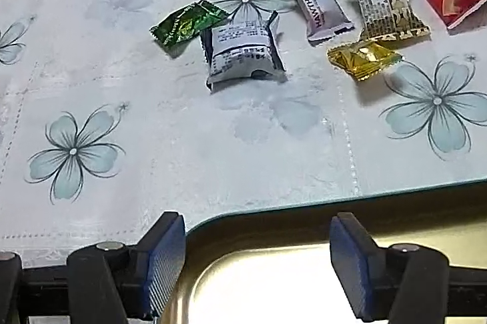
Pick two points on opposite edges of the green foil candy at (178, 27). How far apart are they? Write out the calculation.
Actual size ≈ 5.7 cm
Opposite edges: (156, 40), (217, 6)
Size in the image = √((217 - 156)² + (40 - 6)²) = 70 px
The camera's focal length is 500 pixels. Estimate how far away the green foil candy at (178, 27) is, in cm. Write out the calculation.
Distance = focal length · actual size / size in the image = 500 · 5.7 / 70 = 40.7 cm
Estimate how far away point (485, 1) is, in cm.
35.7
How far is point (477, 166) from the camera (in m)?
0.274
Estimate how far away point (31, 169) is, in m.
0.334
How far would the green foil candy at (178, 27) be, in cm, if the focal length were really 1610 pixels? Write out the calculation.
Distance = focal length · actual size / size in the image = 1610 · 5.7 / 70 = 131.1 cm
